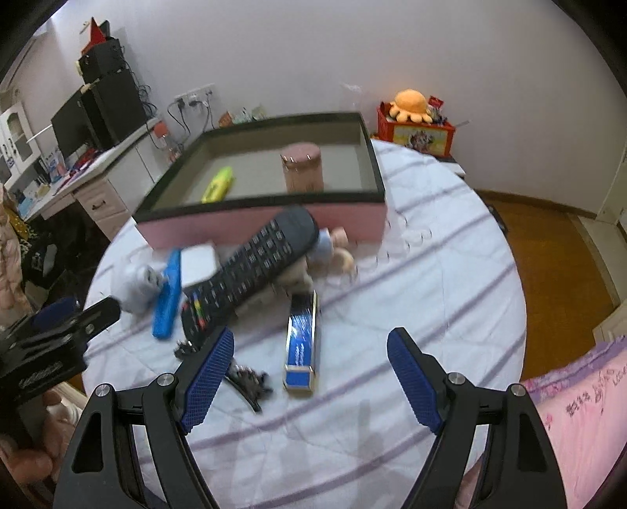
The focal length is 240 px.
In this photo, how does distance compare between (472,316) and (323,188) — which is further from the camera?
(323,188)

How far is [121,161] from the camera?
76.0cm

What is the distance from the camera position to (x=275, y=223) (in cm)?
17.9

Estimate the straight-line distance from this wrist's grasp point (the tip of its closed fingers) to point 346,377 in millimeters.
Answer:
57

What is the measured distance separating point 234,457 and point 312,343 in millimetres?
106

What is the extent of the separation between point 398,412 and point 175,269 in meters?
0.241

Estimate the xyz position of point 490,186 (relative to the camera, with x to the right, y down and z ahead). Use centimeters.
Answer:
(120.0, -54.4, 120.6)

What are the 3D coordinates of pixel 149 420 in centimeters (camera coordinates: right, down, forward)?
(-4.8, 4.6, 5.0)

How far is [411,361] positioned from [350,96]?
1091 millimetres

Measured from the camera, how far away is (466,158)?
3.569 feet

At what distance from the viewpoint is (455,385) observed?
0.066m

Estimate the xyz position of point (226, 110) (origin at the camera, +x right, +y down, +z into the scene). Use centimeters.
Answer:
(-42.0, -80.1, 98.8)

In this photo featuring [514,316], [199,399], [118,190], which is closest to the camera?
[199,399]

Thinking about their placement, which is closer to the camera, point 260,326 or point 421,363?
point 421,363

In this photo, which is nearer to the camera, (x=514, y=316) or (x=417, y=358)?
(x=417, y=358)

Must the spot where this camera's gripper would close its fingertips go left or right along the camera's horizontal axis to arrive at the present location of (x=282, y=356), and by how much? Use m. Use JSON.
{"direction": "left", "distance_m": 0.021}

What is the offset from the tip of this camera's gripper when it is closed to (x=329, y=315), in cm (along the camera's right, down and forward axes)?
(1.5, 0.2, 6.3)

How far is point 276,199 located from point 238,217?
0.045 metres

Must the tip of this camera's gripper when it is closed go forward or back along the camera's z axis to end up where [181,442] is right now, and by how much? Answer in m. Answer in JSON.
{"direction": "back", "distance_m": 0.083}

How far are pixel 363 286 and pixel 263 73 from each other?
1.144m

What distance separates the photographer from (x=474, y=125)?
0.911 meters

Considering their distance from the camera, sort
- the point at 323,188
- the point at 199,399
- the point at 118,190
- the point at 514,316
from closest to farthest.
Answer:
the point at 199,399 < the point at 514,316 < the point at 323,188 < the point at 118,190

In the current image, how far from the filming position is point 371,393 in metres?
0.149

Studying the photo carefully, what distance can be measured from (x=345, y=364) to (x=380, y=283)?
0.252ft

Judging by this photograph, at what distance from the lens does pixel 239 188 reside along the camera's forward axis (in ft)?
1.034

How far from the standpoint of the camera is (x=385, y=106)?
876 mm

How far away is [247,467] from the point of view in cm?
12.2
